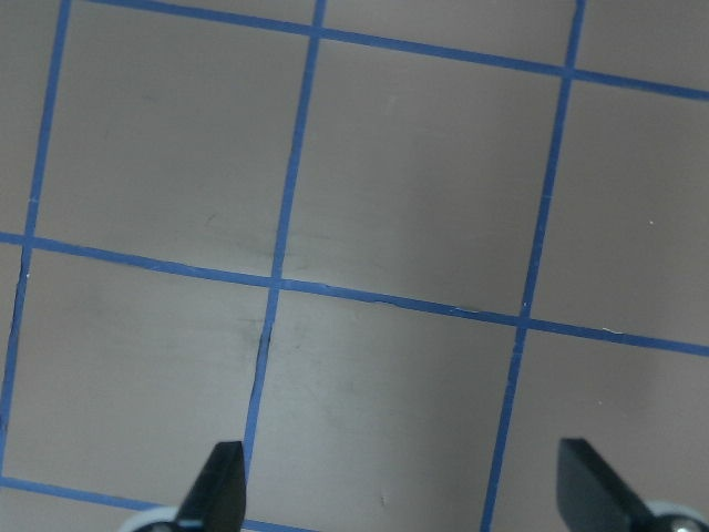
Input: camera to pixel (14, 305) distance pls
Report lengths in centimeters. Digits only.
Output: 49
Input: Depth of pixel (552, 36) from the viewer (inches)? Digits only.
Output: 19
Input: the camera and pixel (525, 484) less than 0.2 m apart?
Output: No
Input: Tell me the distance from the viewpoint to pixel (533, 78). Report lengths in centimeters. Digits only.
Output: 48
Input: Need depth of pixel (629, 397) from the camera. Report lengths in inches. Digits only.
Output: 19
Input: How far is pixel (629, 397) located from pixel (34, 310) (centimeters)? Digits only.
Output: 58
